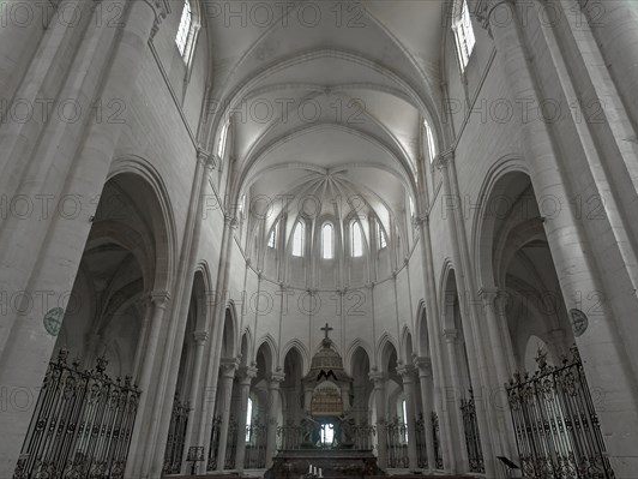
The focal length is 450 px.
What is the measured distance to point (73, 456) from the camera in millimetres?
7574

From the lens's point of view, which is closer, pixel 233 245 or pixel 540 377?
pixel 540 377

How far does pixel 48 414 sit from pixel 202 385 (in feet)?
28.9

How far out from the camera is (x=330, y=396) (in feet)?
71.5

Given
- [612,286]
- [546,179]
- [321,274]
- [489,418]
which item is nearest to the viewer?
[612,286]

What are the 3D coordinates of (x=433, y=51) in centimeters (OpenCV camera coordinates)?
(403, -663, 1586)

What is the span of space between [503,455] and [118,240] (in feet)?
40.1

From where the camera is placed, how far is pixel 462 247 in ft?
42.9

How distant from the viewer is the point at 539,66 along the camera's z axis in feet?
25.3

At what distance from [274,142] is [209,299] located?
8.63 meters

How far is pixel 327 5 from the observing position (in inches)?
629

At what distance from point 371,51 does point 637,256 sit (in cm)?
1373

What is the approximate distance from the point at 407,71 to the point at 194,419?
14.4 metres

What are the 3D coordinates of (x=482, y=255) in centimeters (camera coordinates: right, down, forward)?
(438, 42, 1206)

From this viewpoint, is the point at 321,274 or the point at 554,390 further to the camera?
the point at 321,274

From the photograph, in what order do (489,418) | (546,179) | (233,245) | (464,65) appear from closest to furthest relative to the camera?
(546,179) → (489,418) → (464,65) → (233,245)

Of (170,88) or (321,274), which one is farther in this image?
(321,274)

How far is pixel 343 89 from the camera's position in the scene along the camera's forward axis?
62.8 feet

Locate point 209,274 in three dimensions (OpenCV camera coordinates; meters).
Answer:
(-3.86, 1.22, 15.82)

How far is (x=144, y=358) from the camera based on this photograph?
1109 cm

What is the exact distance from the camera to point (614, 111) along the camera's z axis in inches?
250

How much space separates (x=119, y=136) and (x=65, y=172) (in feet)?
6.56

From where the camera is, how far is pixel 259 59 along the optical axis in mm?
16812
